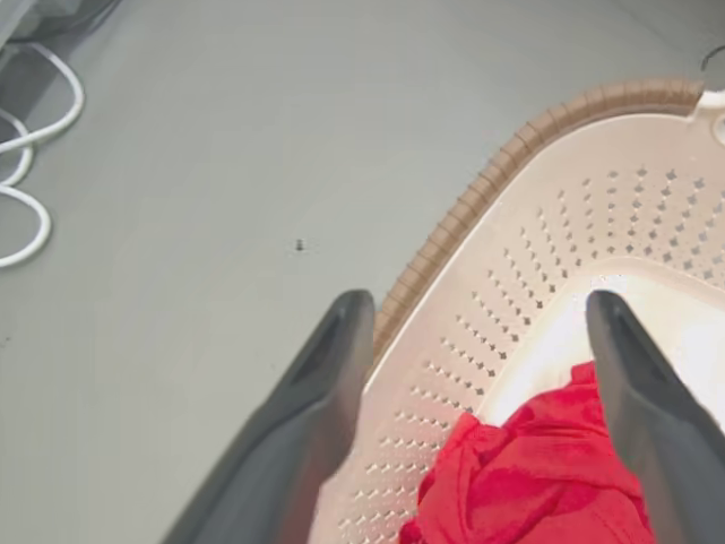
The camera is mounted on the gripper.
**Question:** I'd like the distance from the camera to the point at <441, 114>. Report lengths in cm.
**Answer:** About 40.8 centimeters from the camera.

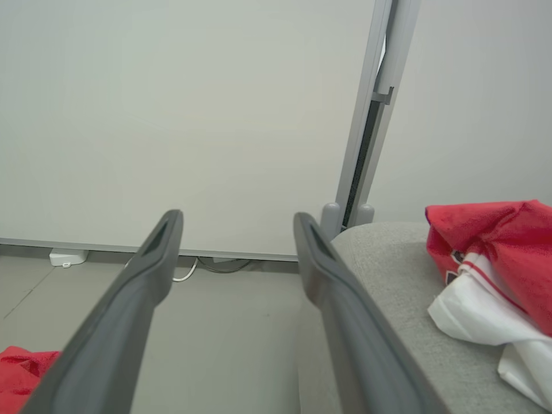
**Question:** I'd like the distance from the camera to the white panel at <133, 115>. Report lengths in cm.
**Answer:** About 56.1 centimeters from the camera.

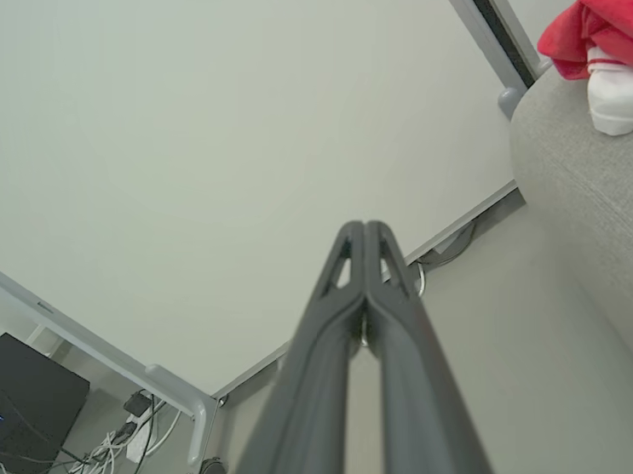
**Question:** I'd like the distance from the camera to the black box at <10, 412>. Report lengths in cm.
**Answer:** About 188.9 centimeters from the camera.

